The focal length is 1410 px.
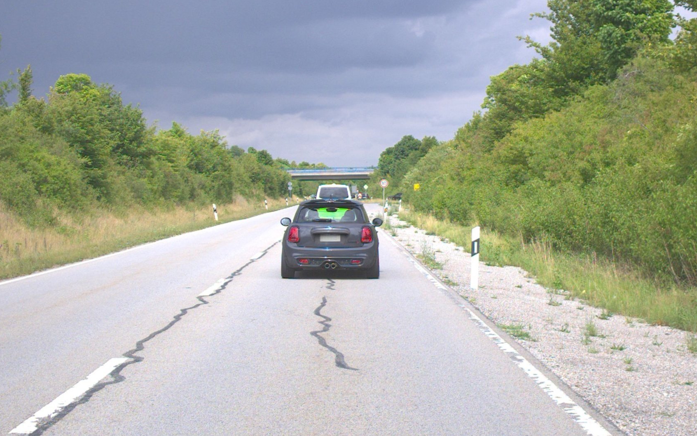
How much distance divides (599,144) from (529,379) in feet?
106

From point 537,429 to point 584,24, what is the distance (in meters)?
51.2

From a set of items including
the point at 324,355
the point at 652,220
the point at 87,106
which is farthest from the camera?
the point at 87,106

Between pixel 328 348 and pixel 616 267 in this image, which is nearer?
pixel 328 348

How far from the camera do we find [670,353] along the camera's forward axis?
49.6 ft

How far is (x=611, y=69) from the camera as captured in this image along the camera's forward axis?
57979mm

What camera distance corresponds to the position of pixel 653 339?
17.3m

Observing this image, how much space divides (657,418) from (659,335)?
25.6ft

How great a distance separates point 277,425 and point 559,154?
35666 mm

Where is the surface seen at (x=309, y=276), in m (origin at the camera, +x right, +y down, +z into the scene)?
(-0.71, 1.05, 25.59)

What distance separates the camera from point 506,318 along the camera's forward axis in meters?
17.8

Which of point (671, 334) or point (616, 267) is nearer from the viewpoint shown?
point (671, 334)

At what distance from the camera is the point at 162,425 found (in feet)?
30.8

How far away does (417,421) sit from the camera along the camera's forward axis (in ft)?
31.2

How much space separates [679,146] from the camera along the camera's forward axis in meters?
31.6

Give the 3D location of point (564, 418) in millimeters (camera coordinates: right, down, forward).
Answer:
(1465, 1350, 9566)

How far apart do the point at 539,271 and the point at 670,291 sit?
8605mm

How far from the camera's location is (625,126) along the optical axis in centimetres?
4250

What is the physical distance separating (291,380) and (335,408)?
1.54 m

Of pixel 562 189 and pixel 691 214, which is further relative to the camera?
pixel 562 189

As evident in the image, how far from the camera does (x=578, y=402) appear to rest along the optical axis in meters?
10.3

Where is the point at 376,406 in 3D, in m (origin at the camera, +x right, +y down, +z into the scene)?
(0.20, 1.35, 10.17)

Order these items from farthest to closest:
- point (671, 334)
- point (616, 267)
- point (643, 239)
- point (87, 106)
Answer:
1. point (87, 106)
2. point (616, 267)
3. point (643, 239)
4. point (671, 334)
